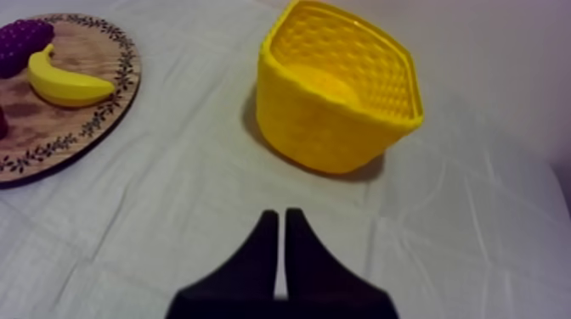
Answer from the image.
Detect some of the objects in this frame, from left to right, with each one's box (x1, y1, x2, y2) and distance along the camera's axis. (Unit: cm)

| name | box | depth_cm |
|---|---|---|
| round wooden tray | [0, 14, 141, 188] | 26.0 |
| yellow toy banana | [28, 44, 115, 107] | 27.2 |
| yellow plastic basket | [257, 1, 423, 174] | 47.2 |

